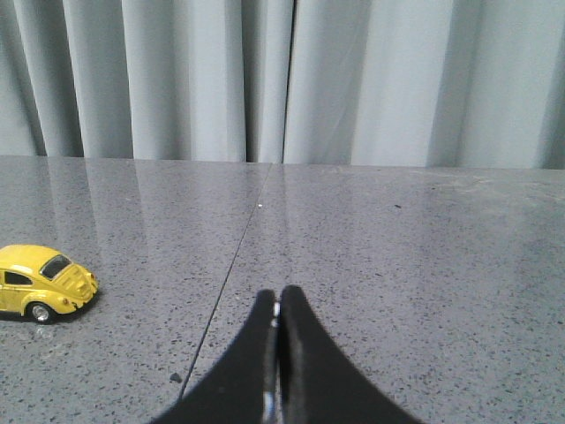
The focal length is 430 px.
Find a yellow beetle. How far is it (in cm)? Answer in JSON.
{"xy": [44, 286], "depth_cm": 28.8}
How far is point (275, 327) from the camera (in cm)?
9.2
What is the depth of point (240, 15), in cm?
65.6
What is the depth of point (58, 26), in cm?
70.9
